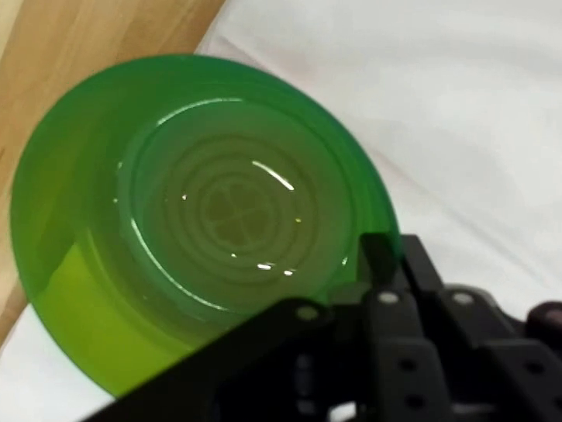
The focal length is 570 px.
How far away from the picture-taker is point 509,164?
0.268 m

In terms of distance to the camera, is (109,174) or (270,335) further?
(109,174)

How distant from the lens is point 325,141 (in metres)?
0.191

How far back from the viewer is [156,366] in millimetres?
198

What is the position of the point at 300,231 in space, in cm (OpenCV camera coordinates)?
(0.7, 0.7, 20.3)

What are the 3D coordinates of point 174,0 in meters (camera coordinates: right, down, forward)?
(-0.052, -0.102, 0.278)

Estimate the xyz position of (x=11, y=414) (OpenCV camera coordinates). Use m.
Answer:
(-0.161, 0.122, 0.343)

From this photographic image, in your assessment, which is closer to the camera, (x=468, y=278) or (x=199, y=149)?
(x=199, y=149)

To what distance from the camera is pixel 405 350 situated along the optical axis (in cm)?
9.9

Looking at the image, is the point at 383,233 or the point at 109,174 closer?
the point at 383,233

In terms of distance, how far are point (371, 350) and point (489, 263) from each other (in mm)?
200

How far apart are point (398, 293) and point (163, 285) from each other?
105 millimetres

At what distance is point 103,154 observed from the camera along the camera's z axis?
195 mm

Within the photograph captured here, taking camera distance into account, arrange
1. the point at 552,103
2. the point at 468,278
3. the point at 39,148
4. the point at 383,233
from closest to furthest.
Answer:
1. the point at 383,233
2. the point at 39,148
3. the point at 552,103
4. the point at 468,278

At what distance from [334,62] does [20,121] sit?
16.9 centimetres

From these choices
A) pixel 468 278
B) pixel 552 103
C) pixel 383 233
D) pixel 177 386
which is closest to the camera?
pixel 177 386

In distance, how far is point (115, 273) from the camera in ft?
0.670

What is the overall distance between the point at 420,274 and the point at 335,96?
150mm

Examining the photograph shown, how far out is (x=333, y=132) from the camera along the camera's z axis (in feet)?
0.614

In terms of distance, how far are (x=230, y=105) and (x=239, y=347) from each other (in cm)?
10.7

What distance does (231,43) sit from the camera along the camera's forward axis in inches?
10.76

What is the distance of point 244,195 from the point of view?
7.97 inches

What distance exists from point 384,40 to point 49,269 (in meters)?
0.174
